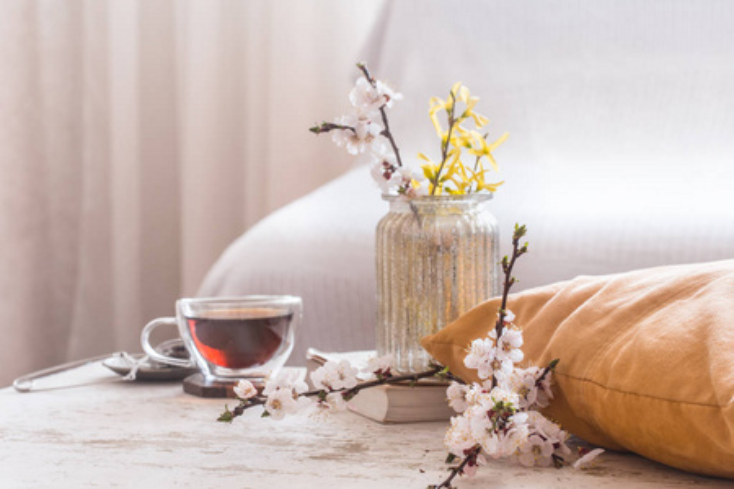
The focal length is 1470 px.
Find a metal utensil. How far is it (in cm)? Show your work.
Location: (116, 365)
Edge pixels: (13, 382), (186, 356)
Span in the image = √((186 − 13)² + (382 − 356)²) = 175 px
Real span ≈ 15.2 cm
Distance from the camera = focal length × real span / span in the image = 1470 × 15.2 / 175 = 127.7 cm
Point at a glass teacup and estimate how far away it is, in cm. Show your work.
Location: (232, 334)
Edge pixels: (141, 341), (297, 325)
Span in the image = √((297 − 141)² + (341 − 325)²) = 157 px
Real span ≈ 12.6 cm
Distance from the camera = focal length × real span / span in the image = 1470 × 12.6 / 157 = 118.0 cm
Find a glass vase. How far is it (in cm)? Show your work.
Location: (431, 269)
Edge pixels: (393, 364), (462, 196)
Span in the image = √((462 − 393)² + (364 − 196)²) = 182 px
Real span ≈ 13.6 cm
Distance from the camera = focal length × real span / span in the image = 1470 × 13.6 / 182 = 109.8 cm
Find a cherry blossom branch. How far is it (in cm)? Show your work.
Location: (343, 392)
Edge pixels: (221, 414), (444, 369)
Span in the image = √((444 − 221)² + (414 − 369)²) = 227 px
Real span ≈ 15.6 cm
Distance from the camera = focal length × real span / span in the image = 1470 × 15.6 / 227 = 101.0 cm
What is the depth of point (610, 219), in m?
1.642
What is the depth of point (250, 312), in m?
1.193
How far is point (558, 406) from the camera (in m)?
0.960
